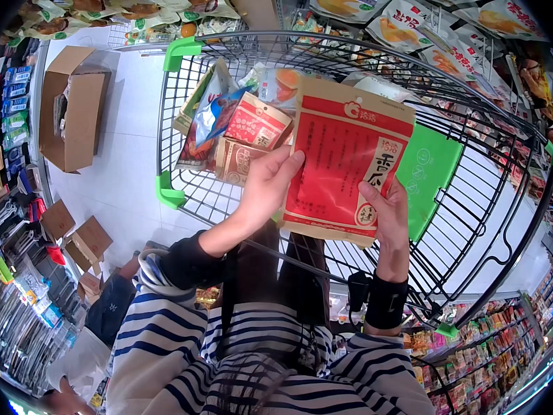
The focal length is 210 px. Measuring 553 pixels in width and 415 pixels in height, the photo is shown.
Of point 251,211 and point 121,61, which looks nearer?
point 251,211

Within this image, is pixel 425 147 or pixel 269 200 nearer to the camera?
pixel 269 200

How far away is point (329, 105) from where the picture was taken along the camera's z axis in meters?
0.215

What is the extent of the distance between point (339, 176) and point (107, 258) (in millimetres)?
2179

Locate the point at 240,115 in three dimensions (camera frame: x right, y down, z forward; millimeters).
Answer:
(-88, -228, 490)

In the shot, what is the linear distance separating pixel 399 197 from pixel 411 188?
254 millimetres

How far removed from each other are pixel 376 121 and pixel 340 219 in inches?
5.19

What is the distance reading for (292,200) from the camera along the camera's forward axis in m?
0.270

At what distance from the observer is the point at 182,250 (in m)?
0.271

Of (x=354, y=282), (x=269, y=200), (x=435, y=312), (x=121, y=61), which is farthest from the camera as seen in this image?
(x=121, y=61)

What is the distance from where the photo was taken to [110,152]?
3.266ft

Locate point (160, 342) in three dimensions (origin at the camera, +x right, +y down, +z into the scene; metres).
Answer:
(-0.136, 0.159, 0.186)

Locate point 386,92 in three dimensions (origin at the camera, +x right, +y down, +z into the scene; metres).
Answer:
(0.274, -0.286, 0.421)

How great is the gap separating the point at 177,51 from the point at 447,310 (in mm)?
2537

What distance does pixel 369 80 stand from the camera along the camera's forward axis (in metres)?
0.401

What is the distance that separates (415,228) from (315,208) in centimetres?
32.8

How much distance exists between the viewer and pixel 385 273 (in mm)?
278

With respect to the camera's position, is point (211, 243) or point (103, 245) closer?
point (211, 243)

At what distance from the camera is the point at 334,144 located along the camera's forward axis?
0.737 feet

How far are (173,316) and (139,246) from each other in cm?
153.6

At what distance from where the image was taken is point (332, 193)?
25.5 cm

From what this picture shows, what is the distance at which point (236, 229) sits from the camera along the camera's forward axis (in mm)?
249

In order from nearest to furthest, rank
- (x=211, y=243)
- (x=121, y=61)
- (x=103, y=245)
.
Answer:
(x=211, y=243) < (x=121, y=61) < (x=103, y=245)
